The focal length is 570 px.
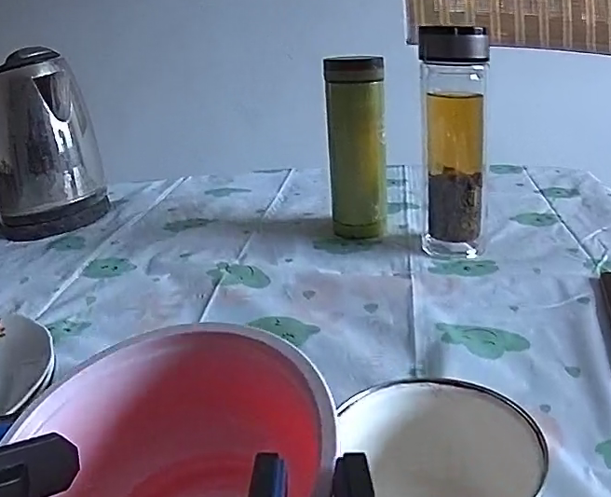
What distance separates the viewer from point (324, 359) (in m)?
0.39

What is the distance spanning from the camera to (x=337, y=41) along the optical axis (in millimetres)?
1793

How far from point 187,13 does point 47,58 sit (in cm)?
127.1

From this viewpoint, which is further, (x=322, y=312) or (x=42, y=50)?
(x=42, y=50)

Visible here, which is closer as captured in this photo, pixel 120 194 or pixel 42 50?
pixel 42 50

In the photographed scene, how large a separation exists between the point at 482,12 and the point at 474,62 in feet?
4.84

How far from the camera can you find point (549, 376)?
0.35m

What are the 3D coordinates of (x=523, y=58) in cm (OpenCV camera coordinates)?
(71.9, -65.0, 174.0)

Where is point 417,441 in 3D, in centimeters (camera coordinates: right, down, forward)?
(5.8, 9.8, 27.8)

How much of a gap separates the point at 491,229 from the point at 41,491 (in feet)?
1.75

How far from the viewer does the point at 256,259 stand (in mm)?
553

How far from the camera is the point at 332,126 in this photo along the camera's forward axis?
57.0 cm

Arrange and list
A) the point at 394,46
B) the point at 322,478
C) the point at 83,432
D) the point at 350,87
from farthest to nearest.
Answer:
1. the point at 394,46
2. the point at 350,87
3. the point at 83,432
4. the point at 322,478

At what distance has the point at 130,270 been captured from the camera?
1.830 feet

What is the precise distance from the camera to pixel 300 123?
6.262 feet

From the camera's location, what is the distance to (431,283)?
0.48 meters

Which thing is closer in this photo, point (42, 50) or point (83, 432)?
point (83, 432)

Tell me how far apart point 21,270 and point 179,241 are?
18.7 cm

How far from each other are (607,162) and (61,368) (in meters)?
1.92

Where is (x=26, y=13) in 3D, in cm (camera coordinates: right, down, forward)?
(-104.2, -92.3, 186.2)

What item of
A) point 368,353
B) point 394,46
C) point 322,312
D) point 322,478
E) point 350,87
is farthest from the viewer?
point 394,46

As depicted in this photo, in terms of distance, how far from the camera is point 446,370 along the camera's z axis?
0.36m

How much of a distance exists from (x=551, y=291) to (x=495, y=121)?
151.5cm
